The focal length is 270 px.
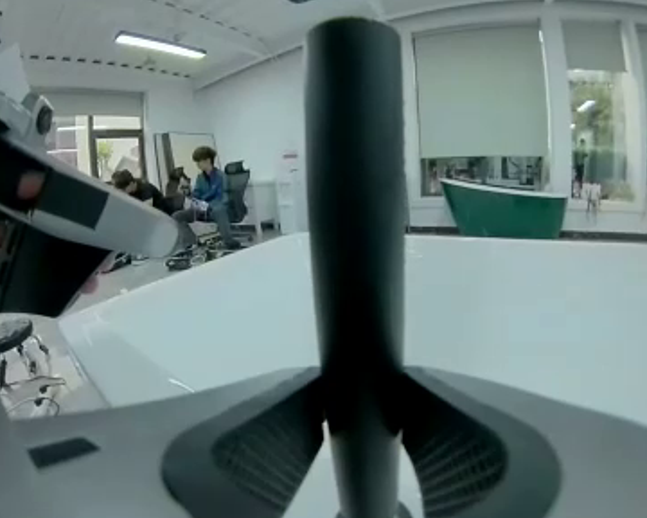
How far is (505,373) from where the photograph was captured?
0.564 metres

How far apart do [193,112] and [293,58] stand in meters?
2.082

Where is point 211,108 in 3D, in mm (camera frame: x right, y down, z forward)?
(-2036, -2546, 4225)

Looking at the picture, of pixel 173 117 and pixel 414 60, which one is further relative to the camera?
pixel 173 117

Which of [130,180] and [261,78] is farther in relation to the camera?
[261,78]

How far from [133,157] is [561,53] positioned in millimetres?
5960

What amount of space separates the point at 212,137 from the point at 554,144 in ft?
16.539

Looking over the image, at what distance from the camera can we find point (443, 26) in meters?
2.212

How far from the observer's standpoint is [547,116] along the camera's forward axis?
6.710 ft

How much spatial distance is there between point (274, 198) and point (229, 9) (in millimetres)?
2535

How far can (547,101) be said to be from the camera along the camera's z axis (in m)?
1.969

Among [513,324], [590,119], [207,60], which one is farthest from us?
[207,60]

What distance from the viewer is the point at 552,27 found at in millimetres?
1594

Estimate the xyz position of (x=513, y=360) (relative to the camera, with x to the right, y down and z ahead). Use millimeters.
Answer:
(454, 263, 550)

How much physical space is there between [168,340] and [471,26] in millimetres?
3702

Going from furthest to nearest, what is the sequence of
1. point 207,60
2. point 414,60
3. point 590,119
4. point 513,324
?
point 207,60
point 414,60
point 590,119
point 513,324

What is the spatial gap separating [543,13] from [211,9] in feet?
11.999

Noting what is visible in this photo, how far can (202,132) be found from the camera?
4363mm

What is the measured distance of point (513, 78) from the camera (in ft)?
6.851

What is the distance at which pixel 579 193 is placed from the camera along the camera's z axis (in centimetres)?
205.0

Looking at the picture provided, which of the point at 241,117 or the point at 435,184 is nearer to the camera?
the point at 435,184

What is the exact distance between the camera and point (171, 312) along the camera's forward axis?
505 millimetres

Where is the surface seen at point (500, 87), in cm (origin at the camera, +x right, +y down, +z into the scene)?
(188.6, -187.4, 219.6)
